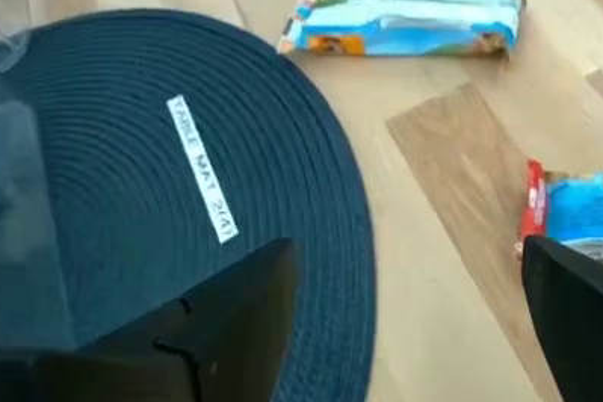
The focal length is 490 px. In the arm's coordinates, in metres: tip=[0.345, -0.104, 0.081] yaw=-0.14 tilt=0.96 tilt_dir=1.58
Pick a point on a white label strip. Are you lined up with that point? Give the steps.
White label strip: at (221, 216)
Going straight down, the gripper lands at: (444, 354)
Gap right in the image ≈ -0.095 m
Gap up in the image ≈ 0.063 m
Image right, in the arm's axes = (cos(yaw), sin(yaw)) = (cos(-0.14), sin(-0.14)) = (0.990, -0.140)
Image up, in the arm's axes = (-sin(yaw), cos(yaw)) = (0.140, 0.990)
Move = gap right × image right + gap up × image up = -0.095 × (0.990, -0.140) + 0.063 × (0.140, 0.990) = (-0.085, 0.076) m
Goal = tip + move = (0.345, -0.104) + (-0.085, 0.076) = (0.260, -0.028) m
Distance to move = √((-0.085)² + 0.076²) = 0.114 m
Lined up (within 0.02 m)? 0.114 ≥ 0.02, so no
